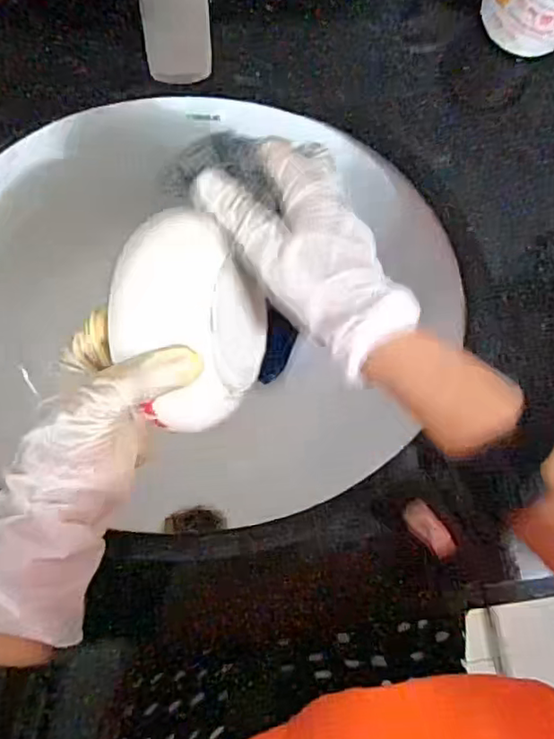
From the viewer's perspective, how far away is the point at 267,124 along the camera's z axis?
46.9 centimetres

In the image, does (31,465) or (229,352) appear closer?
(31,465)

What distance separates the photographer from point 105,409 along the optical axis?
0.940 ft

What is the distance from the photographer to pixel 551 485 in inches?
10.90

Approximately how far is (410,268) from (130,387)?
0.275 metres

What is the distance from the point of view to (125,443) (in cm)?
32.0

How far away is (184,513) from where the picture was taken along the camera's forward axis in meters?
0.439

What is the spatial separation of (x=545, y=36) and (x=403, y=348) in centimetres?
29.3

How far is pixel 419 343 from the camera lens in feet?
0.969

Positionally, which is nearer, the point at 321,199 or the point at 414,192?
the point at 321,199

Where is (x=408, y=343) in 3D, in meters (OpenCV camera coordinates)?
(0.066, -0.014, 0.296)

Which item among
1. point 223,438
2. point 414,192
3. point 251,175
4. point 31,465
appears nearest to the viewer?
point 31,465

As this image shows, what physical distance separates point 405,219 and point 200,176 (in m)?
0.206

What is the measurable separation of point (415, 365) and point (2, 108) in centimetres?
41.1

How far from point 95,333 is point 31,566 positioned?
11.8 centimetres

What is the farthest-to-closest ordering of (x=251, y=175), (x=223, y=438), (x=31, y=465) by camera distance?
(x=223, y=438) → (x=251, y=175) → (x=31, y=465)

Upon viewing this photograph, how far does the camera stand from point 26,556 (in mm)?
291

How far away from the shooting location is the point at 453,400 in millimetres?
293

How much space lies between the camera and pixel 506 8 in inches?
16.23

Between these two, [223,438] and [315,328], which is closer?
[315,328]

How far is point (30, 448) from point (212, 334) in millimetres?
106

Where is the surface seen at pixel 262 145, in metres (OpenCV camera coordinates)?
(-0.008, -0.126, 0.325)

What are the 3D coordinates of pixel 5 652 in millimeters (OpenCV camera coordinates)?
(-128, 133, 287)
